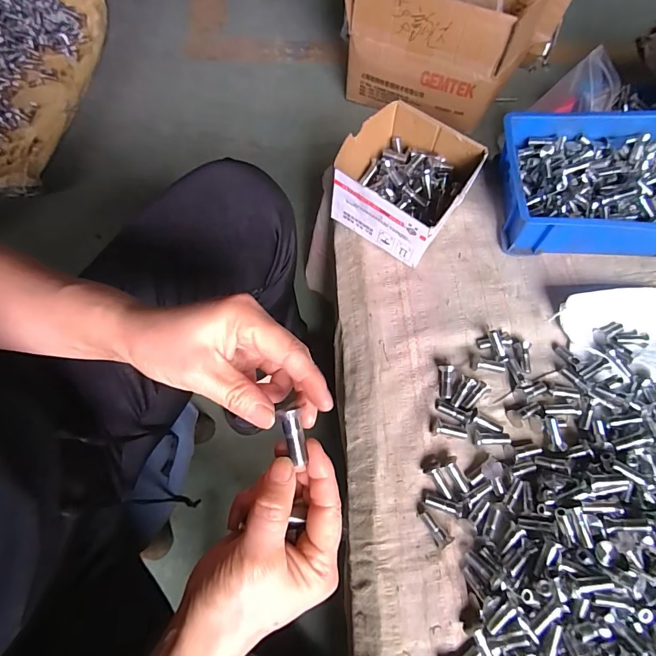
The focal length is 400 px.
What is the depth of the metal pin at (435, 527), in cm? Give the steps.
Edge pixels: (419, 503), (446, 545)
Real size: about 4.8 cm
Size in pixels = sqrt((446 - 419)^2 + (545 - 503)^2) = 50 px
Distance from the camera = focal length * real size / size in pixels = 400 * 4.8 / 50 = 38.4 cm
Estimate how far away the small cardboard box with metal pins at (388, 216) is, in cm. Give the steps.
Edge pixels: (434, 118), (360, 236)
Real size: about 17.4 cm
Size in pixels = sqrt((434 - 360)^2 + (236 - 118)^2) = 139 px
Distance from the camera = focal length * real size / size in pixels = 400 * 17.4 / 139 = 50.1 cm
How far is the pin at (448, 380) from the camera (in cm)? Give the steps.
Edge pixels: (446, 364), (447, 399)
Real size: about 3.8 cm
Size in pixels = sqrt((447 - 446)^2 + (399 - 364)^2) = 35 px
Distance from the camera = focal length * real size / size in pixels = 400 * 3.8 / 35 = 43.4 cm
